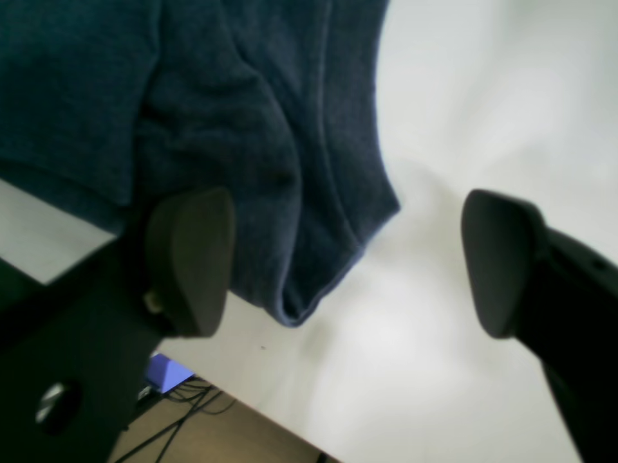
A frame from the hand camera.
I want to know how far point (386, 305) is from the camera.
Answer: 14.9 centimetres
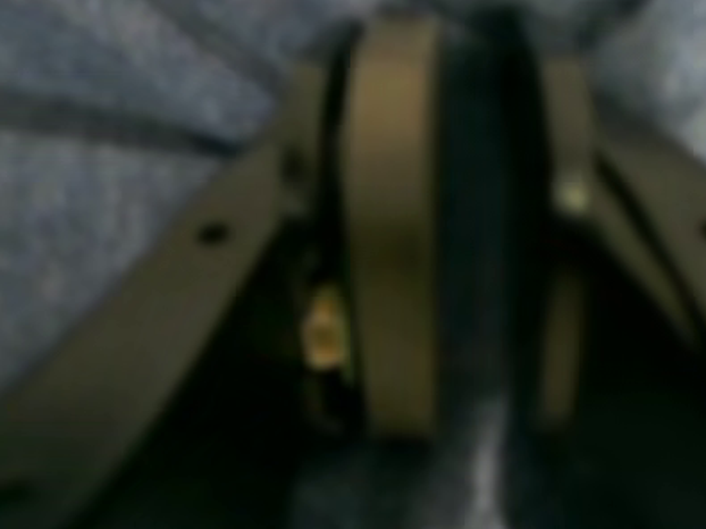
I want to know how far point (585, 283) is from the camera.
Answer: 8.8 centimetres
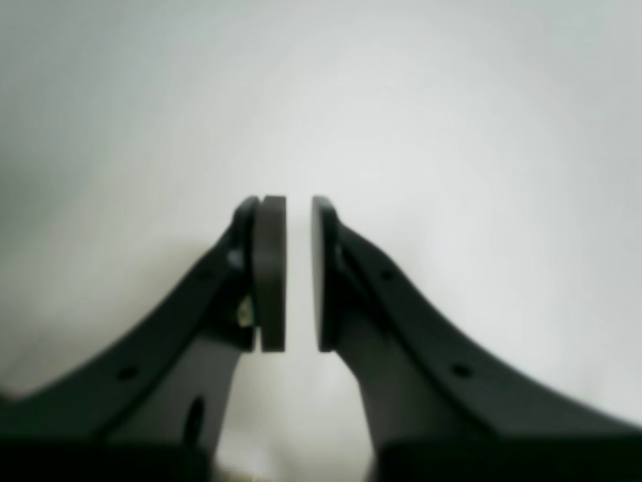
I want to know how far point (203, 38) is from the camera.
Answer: 20.8 centimetres
